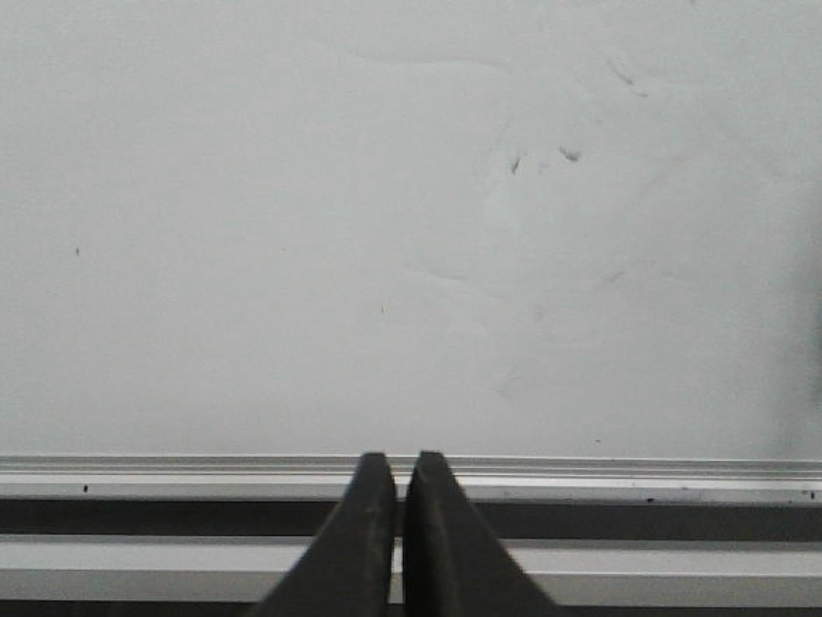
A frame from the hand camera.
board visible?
yes
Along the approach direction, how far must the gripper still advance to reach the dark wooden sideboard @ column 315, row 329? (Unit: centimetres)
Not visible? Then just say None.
None
